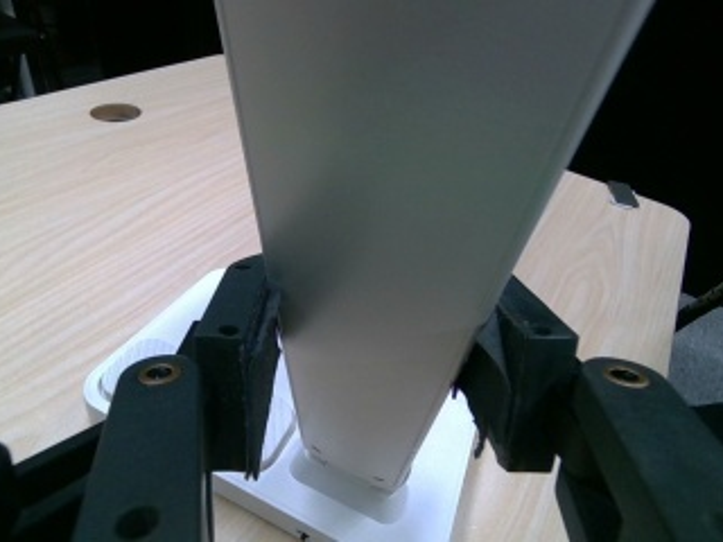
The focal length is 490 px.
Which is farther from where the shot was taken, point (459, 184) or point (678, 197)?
point (678, 197)

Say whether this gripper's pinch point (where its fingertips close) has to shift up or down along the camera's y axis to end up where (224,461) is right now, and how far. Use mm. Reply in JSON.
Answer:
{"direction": "down", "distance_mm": 25}

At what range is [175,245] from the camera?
1.073 feet

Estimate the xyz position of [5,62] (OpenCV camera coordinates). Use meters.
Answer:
(-1.084, -0.638, 1.392)

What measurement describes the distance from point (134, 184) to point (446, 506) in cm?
32.7

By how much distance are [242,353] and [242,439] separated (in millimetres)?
15

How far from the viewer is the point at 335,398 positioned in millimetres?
127

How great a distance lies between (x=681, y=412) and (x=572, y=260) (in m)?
0.349

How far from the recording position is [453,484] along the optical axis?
0.202 m

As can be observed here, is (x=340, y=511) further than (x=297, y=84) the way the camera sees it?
Yes

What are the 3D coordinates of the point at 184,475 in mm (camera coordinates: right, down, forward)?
(-19, 22, 52)

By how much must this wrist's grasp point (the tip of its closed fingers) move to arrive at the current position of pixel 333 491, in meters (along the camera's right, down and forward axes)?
(-0.012, 0.079, 0.075)

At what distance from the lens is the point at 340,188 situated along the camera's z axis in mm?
69

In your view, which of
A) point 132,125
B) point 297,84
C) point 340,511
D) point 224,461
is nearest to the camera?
point 297,84

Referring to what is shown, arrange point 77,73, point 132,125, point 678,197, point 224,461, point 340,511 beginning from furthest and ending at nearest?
point 77,73
point 678,197
point 132,125
point 340,511
point 224,461

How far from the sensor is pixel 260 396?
84 mm

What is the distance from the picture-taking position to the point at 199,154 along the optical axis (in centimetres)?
43.5

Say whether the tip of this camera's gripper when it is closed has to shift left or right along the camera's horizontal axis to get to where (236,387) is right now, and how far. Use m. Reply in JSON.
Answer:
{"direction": "left", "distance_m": 0.021}

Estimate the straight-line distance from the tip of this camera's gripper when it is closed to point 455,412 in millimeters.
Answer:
138

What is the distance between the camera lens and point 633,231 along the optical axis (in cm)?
45.1

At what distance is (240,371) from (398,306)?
28 millimetres

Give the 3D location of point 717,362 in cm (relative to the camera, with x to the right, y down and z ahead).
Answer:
(91.9, 23.8, 134.2)

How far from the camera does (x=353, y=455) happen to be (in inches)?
6.49

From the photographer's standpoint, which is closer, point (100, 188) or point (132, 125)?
point (100, 188)

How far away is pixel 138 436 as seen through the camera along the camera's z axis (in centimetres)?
5.6

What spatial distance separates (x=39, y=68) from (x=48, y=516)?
5.886 ft

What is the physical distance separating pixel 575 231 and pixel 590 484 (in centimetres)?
39.2
